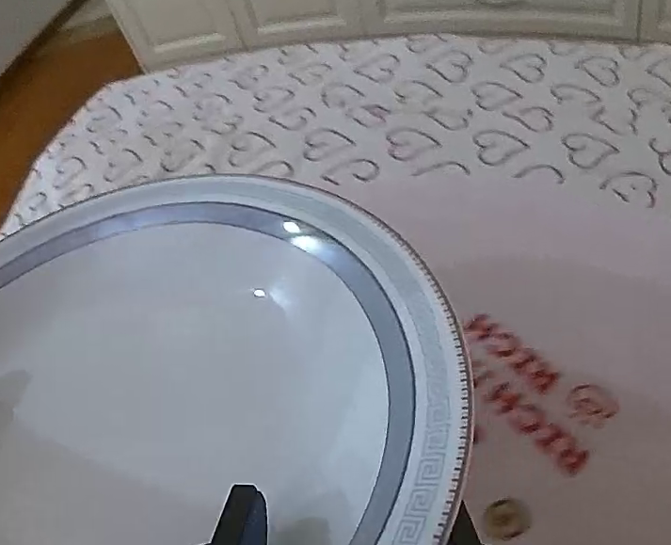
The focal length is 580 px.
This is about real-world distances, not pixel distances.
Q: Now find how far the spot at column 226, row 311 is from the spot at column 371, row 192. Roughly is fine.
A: 0.17m
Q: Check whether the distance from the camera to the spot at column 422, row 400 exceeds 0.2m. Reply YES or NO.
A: NO
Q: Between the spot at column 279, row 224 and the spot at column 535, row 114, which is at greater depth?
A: the spot at column 535, row 114
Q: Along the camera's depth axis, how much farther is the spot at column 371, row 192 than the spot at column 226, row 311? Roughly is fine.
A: 0.15m
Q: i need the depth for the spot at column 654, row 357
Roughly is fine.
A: 0.24m
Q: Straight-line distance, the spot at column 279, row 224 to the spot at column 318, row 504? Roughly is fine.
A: 0.09m
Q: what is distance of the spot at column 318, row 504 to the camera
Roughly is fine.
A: 0.13m
